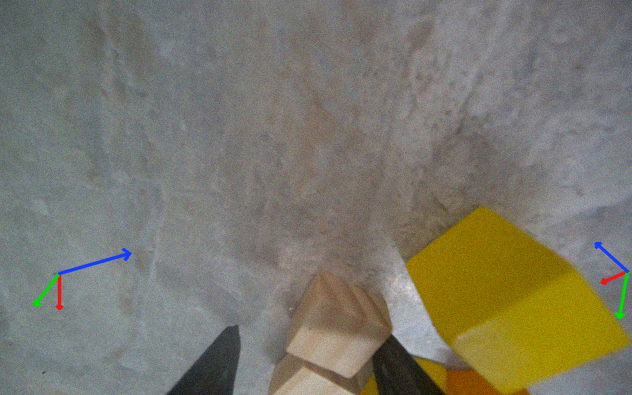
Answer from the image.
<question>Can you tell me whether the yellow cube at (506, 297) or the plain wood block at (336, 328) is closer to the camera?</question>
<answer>yellow cube</answer>
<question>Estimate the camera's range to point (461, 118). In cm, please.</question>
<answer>6.2</answer>
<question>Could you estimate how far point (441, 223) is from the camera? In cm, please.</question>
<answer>7.4</answer>
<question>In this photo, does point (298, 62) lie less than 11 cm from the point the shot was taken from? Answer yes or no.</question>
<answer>yes</answer>
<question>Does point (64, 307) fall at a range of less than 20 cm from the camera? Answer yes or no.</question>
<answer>yes</answer>
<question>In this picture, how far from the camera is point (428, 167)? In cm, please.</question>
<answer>6.8</answer>
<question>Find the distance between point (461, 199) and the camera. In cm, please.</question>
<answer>7.1</answer>
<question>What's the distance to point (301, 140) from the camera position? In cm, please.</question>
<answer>6.8</answer>
